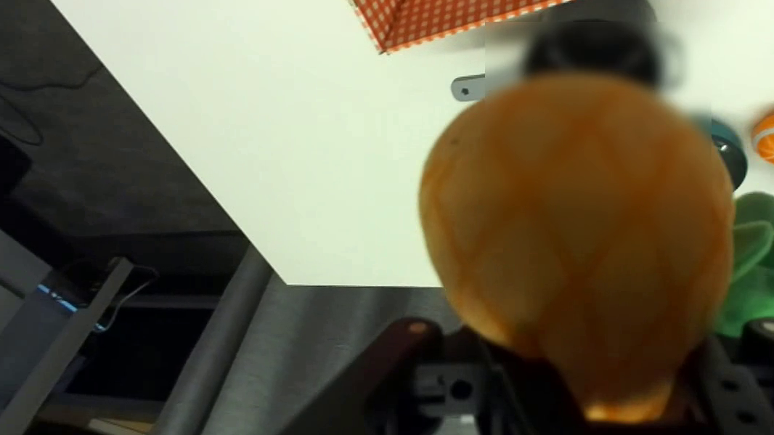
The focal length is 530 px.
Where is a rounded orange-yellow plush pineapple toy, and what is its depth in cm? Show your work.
Pixel: (577, 205)
Opposite edges: (498, 344), (676, 112)
Size in pixels = sqrt((676 - 498)^2 + (344 - 112)^2) = 292 px
Real size: about 5.9 cm
Distance = focal length * real size / size in pixels = 530 * 5.9 / 292 = 10.7 cm
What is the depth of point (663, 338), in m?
0.10
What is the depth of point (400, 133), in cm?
64.9
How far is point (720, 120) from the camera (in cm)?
55.0
